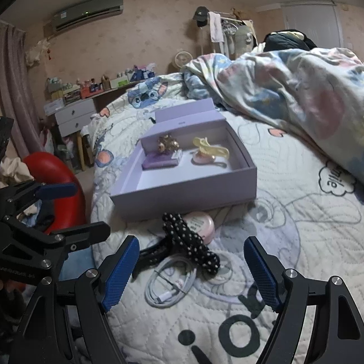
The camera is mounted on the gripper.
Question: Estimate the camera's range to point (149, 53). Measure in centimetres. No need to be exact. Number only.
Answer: 161

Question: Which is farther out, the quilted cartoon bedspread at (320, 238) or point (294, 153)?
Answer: point (294, 153)

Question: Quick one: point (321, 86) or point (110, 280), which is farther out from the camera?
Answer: point (321, 86)

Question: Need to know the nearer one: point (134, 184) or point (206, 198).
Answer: point (206, 198)

